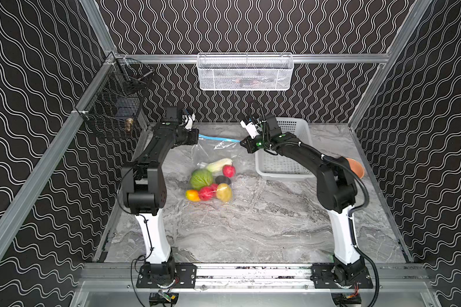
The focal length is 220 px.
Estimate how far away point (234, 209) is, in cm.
91.8
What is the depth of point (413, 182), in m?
0.82
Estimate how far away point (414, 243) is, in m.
0.83
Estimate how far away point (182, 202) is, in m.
0.94
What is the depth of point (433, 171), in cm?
73.7
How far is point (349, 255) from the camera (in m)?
0.64
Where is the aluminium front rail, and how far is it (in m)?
(401, 278), 0.772 m
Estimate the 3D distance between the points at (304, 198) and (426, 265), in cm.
46.1
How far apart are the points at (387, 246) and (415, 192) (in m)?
0.23
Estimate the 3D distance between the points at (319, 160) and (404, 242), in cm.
62.6
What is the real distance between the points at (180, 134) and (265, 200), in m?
0.46
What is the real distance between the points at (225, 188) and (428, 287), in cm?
77.9
